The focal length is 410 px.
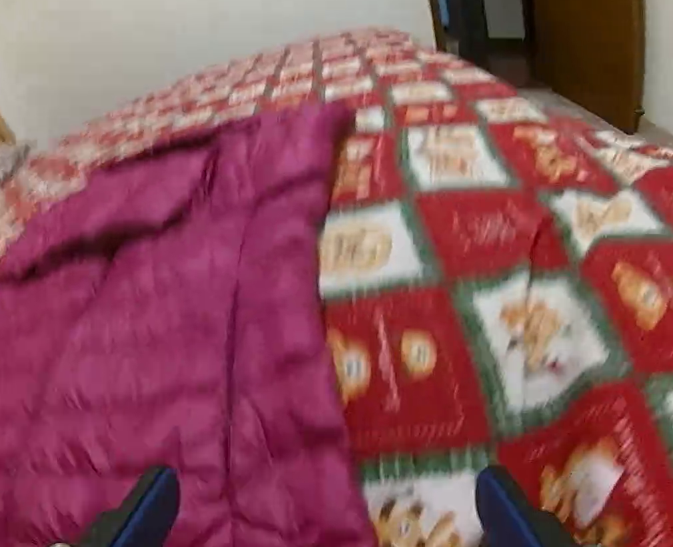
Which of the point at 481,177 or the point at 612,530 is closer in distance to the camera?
the point at 612,530

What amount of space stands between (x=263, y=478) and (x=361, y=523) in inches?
1.82

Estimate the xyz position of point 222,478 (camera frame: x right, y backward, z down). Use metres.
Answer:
(-0.050, -0.155, 0.086)

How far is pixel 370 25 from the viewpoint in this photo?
6.389 feet

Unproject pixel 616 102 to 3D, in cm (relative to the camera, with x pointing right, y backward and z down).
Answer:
(145.3, -167.6, -100.1)

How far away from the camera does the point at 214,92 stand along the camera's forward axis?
0.84 metres

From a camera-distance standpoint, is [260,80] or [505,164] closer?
[505,164]

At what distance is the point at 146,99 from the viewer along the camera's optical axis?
3.919 ft

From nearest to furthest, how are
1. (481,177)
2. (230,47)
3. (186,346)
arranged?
(186,346), (481,177), (230,47)

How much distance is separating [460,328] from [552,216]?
0.370 ft

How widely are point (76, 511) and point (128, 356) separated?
0.299ft

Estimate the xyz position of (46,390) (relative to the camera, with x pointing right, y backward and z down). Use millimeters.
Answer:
(-183, -204, 64)

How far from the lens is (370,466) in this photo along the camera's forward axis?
15.4 cm

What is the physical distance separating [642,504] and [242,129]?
18.81 inches

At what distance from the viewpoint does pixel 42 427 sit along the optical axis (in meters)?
0.18

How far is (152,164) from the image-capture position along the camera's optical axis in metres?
0.45

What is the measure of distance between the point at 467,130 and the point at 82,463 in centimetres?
40.7

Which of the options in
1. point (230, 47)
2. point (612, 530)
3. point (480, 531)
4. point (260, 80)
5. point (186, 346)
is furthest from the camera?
point (230, 47)

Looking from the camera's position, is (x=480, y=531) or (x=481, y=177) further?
(x=481, y=177)

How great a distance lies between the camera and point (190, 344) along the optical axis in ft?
0.67

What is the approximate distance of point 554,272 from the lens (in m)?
0.20

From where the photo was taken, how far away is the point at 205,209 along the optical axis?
0.32 metres

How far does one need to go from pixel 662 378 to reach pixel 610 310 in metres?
0.04
